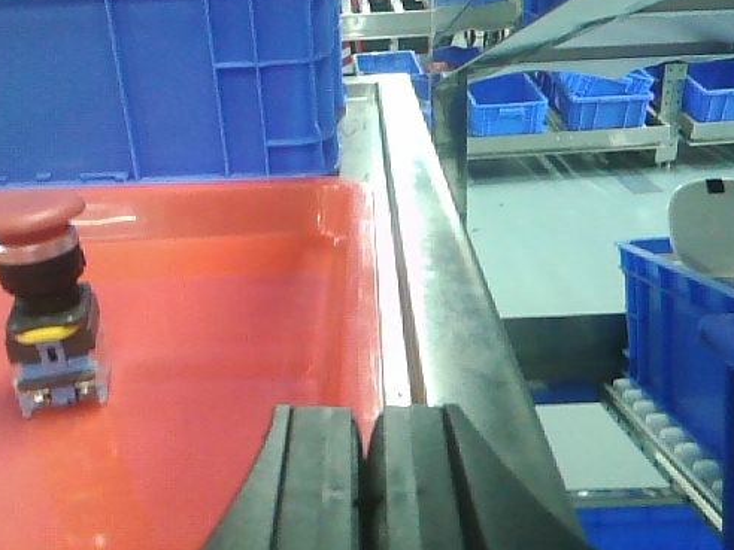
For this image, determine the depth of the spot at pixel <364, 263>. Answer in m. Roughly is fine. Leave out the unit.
0.31

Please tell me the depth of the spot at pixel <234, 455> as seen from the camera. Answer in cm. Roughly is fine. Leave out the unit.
25

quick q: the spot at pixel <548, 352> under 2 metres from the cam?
Yes

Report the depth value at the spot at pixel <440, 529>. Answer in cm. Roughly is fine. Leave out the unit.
8

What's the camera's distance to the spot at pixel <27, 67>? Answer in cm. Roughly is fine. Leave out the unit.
49

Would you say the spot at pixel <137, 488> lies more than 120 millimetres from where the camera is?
Yes

